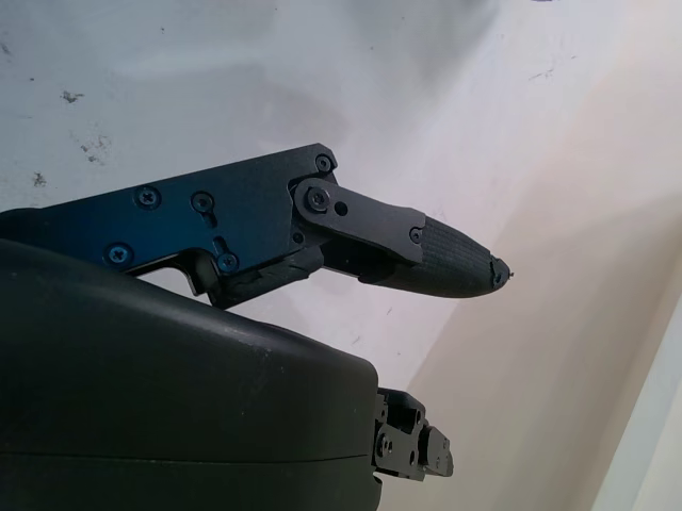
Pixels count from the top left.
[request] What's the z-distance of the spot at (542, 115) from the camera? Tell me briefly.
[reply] It's about 45.5 centimeters away.
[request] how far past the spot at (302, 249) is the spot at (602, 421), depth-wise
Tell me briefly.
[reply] 51.0 centimeters.
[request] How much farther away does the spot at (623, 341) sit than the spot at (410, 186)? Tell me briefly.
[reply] The spot at (623, 341) sits 31.3 centimeters further back.
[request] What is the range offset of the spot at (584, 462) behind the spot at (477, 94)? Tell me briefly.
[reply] Depth difference is 23.8 centimeters.
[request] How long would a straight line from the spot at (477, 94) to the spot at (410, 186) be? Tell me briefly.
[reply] Approximately 10.5 centimeters.
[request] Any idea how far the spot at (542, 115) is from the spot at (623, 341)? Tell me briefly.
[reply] Looks like 38.3 centimeters.
